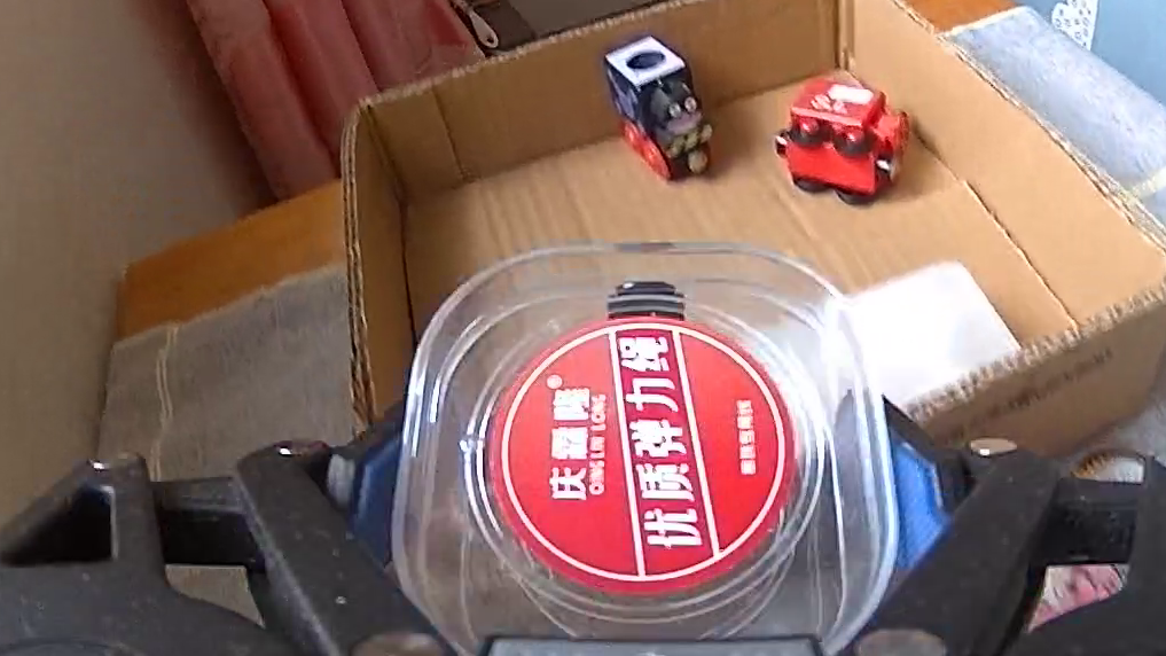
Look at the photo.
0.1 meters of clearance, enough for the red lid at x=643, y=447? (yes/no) yes
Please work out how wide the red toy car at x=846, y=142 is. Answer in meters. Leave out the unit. 0.051
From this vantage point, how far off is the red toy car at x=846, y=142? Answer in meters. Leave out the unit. 0.344
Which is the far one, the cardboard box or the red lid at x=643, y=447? cardboard box
